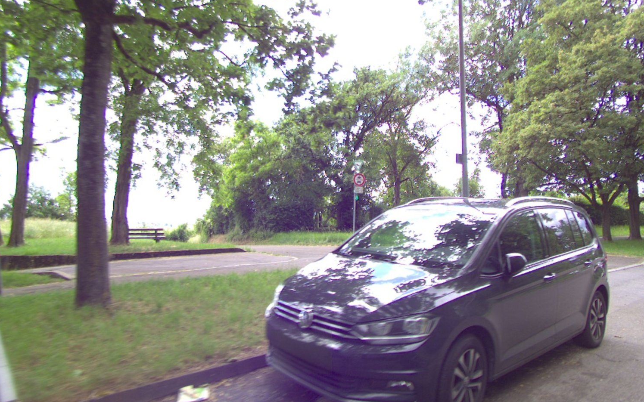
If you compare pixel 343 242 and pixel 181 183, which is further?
pixel 181 183

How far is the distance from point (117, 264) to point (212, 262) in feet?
9.92

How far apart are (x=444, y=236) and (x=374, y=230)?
95cm

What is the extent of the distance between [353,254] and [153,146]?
13.7m

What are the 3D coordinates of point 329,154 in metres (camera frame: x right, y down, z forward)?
(0.47, -2.94, 28.45)

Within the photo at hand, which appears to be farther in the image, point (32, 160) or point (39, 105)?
point (32, 160)

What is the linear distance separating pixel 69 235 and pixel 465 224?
2454 cm

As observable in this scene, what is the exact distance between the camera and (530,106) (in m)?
17.7

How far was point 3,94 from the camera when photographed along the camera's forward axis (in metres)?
17.9

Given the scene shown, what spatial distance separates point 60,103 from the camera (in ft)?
75.3

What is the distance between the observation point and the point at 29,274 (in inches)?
350

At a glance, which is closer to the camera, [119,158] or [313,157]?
[119,158]

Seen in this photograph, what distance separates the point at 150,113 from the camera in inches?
637

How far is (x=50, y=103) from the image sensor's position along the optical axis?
2309 centimetres

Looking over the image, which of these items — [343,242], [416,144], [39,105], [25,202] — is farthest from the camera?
[25,202]

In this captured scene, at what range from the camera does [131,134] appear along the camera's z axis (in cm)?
1685

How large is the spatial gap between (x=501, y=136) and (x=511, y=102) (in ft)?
5.22

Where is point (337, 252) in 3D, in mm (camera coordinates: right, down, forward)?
(161, 503, 4382)

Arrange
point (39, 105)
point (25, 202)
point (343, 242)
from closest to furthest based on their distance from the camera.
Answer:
point (343, 242), point (39, 105), point (25, 202)

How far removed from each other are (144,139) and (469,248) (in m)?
14.7

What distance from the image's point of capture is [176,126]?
1630cm

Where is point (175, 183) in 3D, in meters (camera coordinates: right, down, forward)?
(-6.30, -0.69, 18.09)

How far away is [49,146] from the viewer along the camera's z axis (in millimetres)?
27677
